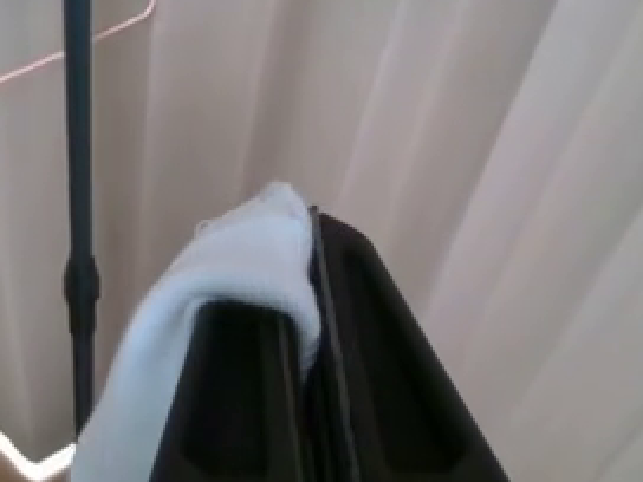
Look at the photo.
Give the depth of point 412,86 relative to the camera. about 87.3 cm
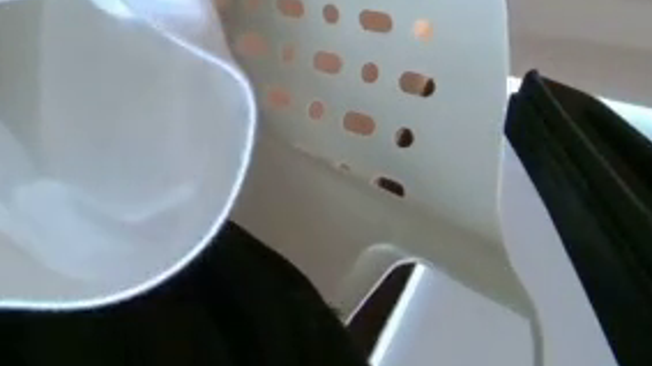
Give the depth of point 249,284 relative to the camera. about 35.5 cm
